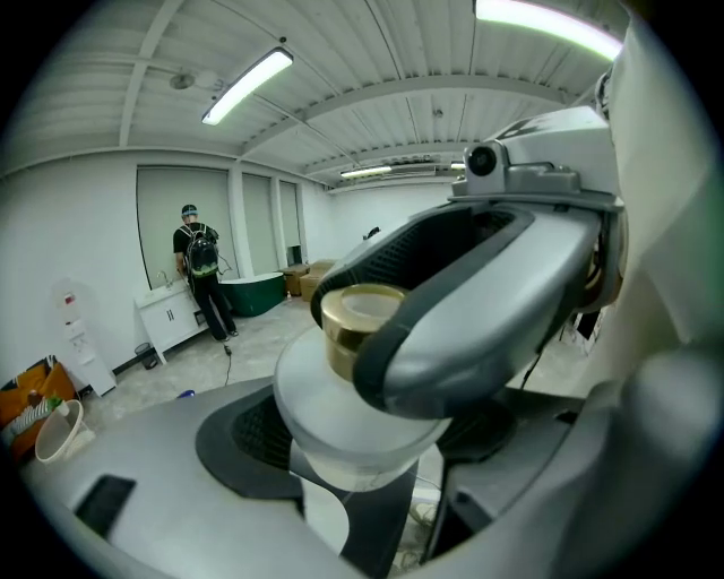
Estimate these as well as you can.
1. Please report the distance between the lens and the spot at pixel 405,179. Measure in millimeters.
Maybe 4049 millimeters.
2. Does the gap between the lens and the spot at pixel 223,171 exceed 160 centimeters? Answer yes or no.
yes
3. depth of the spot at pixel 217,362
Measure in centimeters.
153.6 centimeters from the camera.
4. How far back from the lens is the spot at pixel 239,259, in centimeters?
Estimated at 285.0 centimeters.
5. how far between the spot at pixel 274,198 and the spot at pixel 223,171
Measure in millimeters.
Close to 1258 millimeters.
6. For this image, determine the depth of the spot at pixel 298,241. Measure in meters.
The camera is 4.452 meters from the spot at pixel 298,241.
